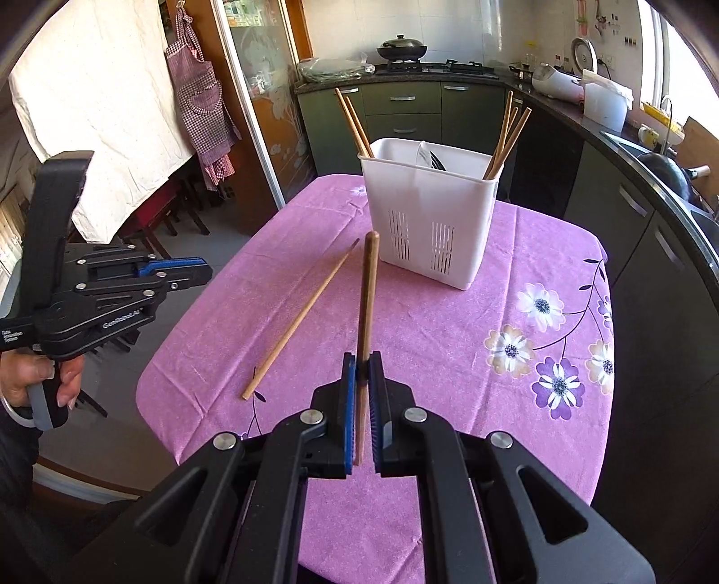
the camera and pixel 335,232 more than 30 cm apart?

yes

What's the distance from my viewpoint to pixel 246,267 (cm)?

42.4 cm

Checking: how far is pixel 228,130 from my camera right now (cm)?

106.1 cm

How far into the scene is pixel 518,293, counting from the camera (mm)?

314 mm

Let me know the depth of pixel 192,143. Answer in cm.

104.0 cm

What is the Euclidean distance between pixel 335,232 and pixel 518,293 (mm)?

291 mm

